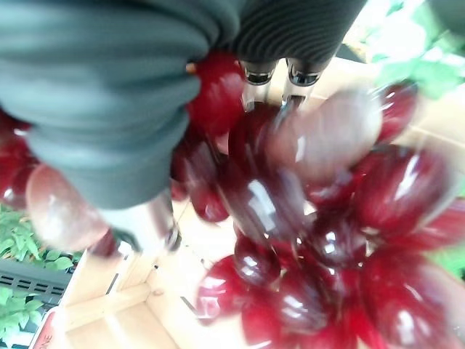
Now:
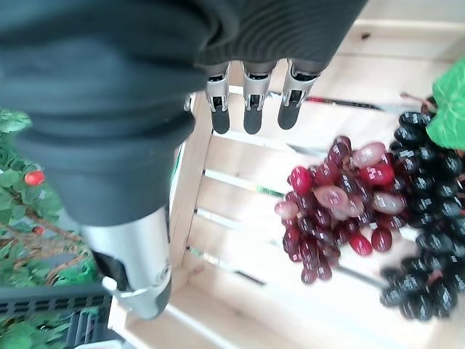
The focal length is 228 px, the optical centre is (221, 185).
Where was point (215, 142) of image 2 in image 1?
hidden
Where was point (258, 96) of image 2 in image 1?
moved
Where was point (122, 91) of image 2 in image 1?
on the gripper
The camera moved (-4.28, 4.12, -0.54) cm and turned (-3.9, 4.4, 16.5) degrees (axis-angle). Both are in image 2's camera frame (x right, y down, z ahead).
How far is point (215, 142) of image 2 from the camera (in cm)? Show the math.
In image 1: hidden, so can't triangulate
Estimated depth ≈ 33.7 cm
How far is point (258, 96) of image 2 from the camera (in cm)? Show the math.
In image 1: it moved, so can't triangulate
Estimated depth ≈ 16.3 cm
